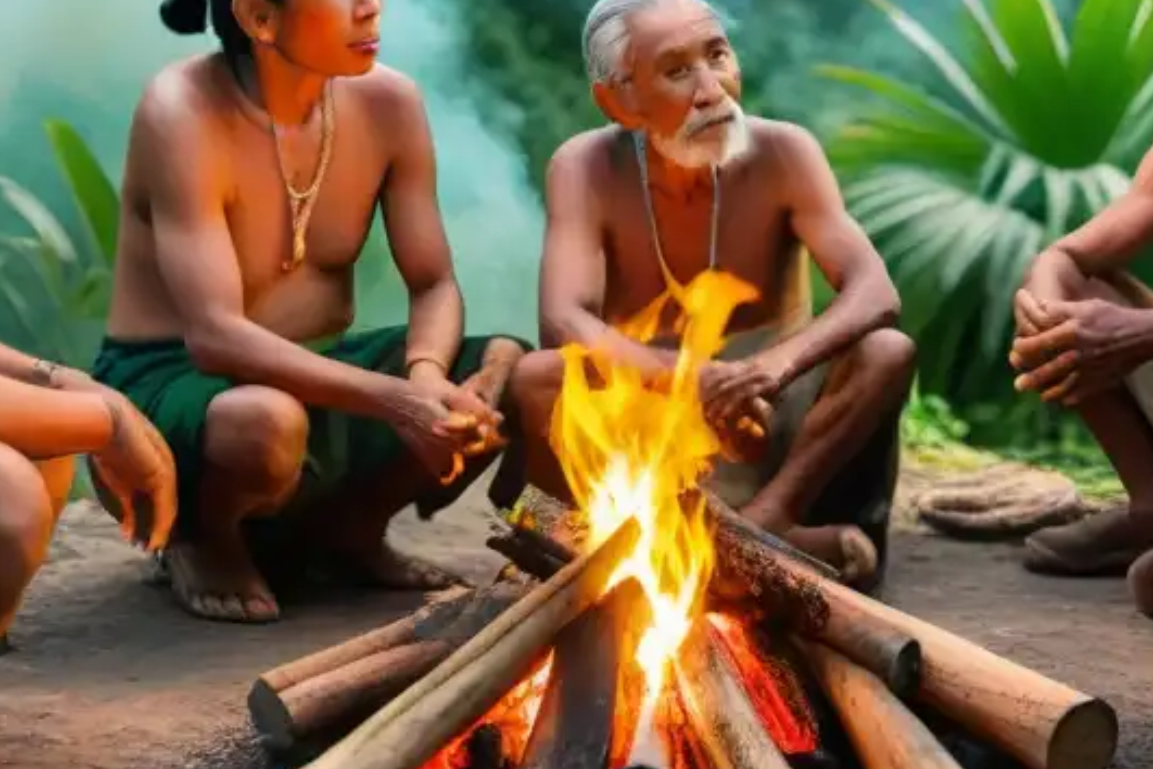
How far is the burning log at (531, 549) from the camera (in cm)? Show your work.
Opposite edges: (493, 527), (560, 569)
Physical span ≈ 13.4 cm
Span in the image = √((560 - 493)² + (569 - 527)²) = 79 px
Focal length ≈ 2130 px
Distance = focal length · physical span / span in the image = 2130 · 13.4 / 79 = 361.3 cm
